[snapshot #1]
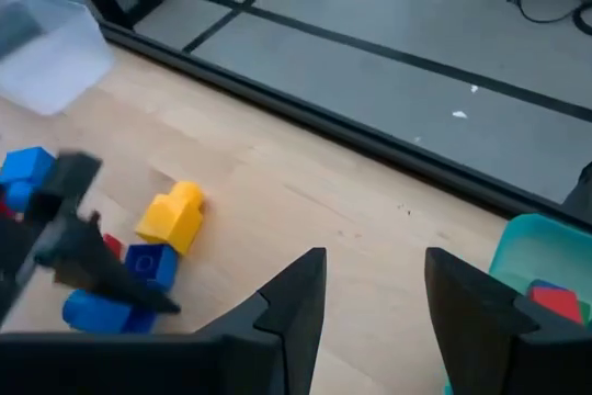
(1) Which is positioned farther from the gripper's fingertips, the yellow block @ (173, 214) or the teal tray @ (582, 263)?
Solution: the yellow block
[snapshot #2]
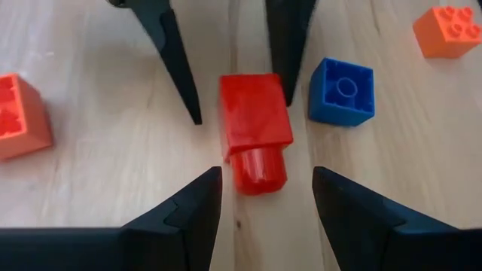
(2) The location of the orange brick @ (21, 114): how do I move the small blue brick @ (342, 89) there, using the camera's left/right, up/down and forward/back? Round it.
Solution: left 16 centimeters / down 2 centimeters / back 4 centimeters
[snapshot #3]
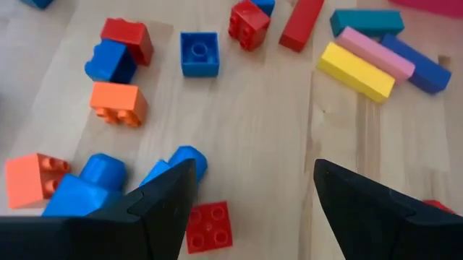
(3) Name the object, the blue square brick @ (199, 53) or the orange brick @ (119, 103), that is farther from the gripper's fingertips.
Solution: the blue square brick
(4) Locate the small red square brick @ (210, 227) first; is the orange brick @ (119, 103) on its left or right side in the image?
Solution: left
